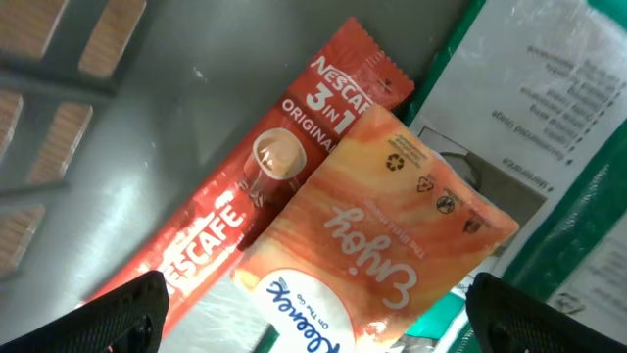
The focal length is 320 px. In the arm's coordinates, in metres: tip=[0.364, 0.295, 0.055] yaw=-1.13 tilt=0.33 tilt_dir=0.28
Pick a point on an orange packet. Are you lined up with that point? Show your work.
Orange packet: pixel (384, 230)
Spot straight below the gripper: (313, 285)
Offset right in the picture ~ 0.021 m
Offset up in the picture ~ 0.018 m
Picture right, in the arm's axes = (cos(yaw), sin(yaw)) = (cos(-1.13), sin(-1.13)) = (0.427, -0.904)
Picture up, in the arm's axes = (-sin(yaw), cos(yaw)) = (0.904, 0.427)
Move = offset right * picture right + offset up * picture up = 0.021 * (0.427, -0.904) + 0.018 * (0.904, 0.427) = (0.025, -0.011) m
Target = tip + move = (0.364, 0.295) + (0.025, -0.011) = (0.389, 0.284) m
Length of the move = sqrt(0.025**2 + (-0.011)**2) = 0.027 m
Lined up (within 0.02 m)? 0.027 >= 0.02, so no
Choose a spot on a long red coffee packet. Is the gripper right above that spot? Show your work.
Long red coffee packet: pixel (351, 78)
Spot straight below the gripper: (313, 285)
Offset right in the picture ~ 0.013 m
Offset up in the picture ~ 0.065 m
Picture right, in the arm's axes = (cos(yaw), sin(yaw)) = (cos(-1.13), sin(-1.13)) = (0.427, -0.904)
Picture up, in the arm's axes = (-sin(yaw), cos(yaw)) = (0.904, 0.427)
Move = offset right * picture right + offset up * picture up = 0.013 * (0.427, -0.904) + 0.065 * (0.904, 0.427) = (0.064, 0.016) m
Target = tip + move = (0.364, 0.295) + (0.064, 0.016) = (0.428, 0.311) m
Length of the move = sqrt(0.064**2 + 0.016**2) = 0.066 m
Lined up (within 0.02 m)? 0.066 >= 0.02, so no
